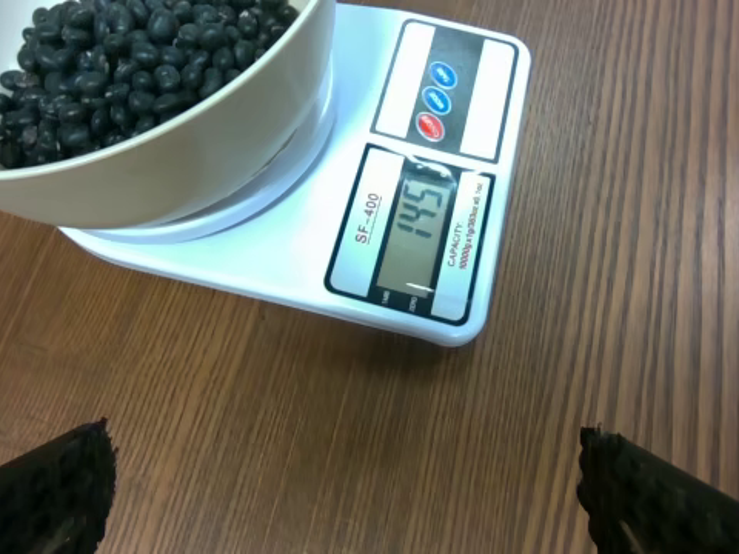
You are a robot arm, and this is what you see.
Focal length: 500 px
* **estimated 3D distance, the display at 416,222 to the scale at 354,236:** 25 mm
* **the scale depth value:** 198 mm
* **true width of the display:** 20 mm
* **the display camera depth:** 201 mm
